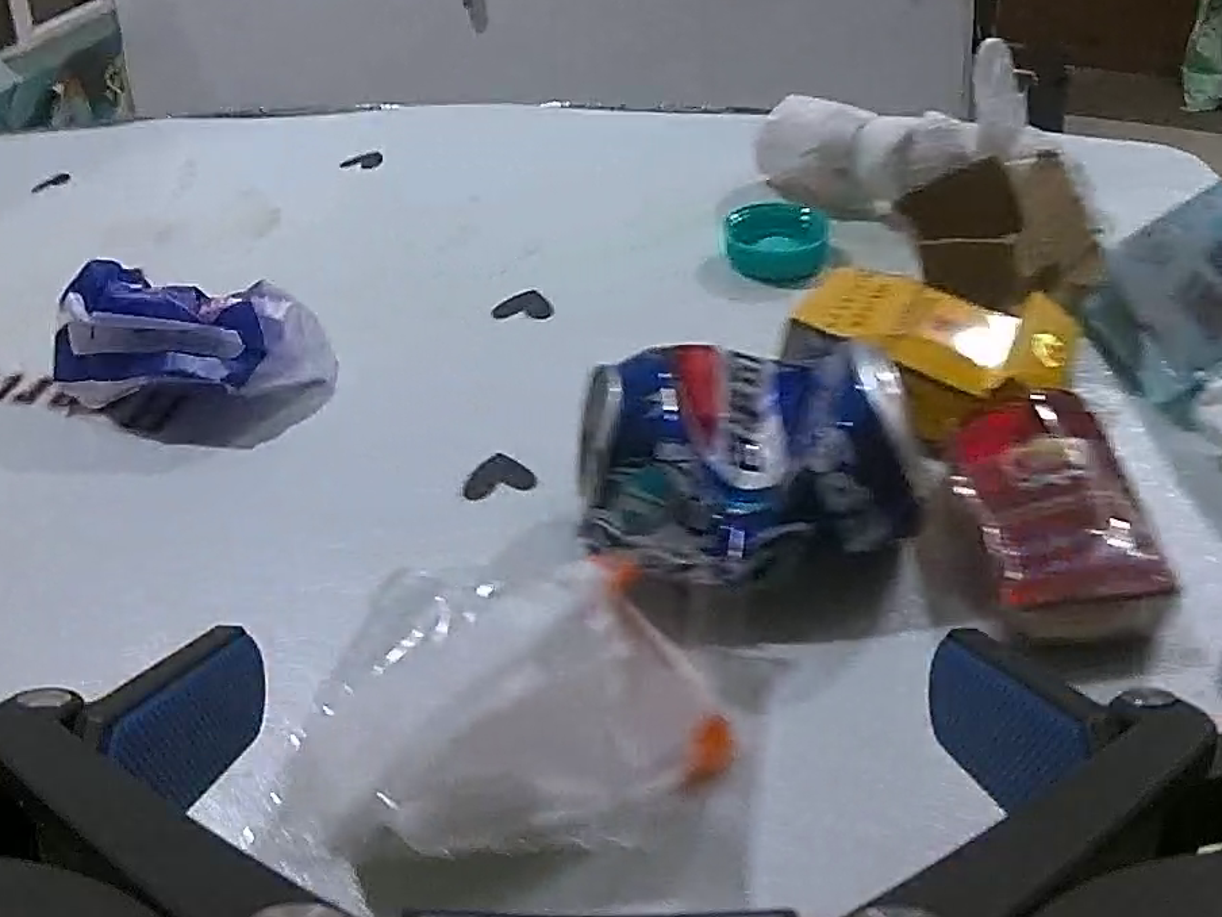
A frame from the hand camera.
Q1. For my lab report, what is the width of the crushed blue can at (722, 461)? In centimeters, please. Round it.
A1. 10 centimeters

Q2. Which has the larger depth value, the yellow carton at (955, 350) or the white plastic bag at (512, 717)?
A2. the yellow carton

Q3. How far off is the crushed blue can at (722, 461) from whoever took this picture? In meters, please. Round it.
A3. 0.30 meters

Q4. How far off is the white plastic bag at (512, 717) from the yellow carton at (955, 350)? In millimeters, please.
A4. 207 millimeters

